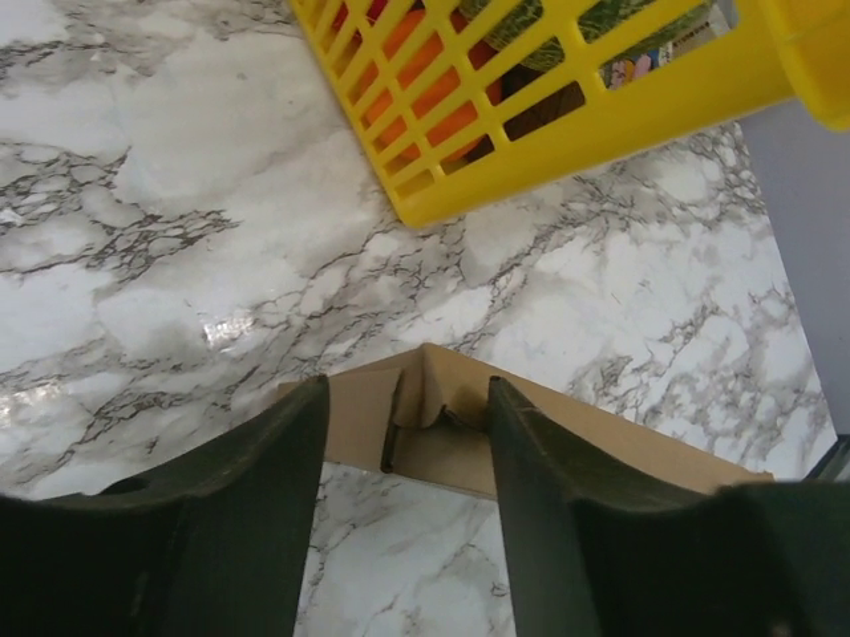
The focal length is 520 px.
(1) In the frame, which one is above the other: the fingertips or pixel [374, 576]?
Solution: the fingertips
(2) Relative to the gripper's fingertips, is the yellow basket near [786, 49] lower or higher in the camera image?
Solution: higher
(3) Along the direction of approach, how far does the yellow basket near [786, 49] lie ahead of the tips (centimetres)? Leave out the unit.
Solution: 3.6
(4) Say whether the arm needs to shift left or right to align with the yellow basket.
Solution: right
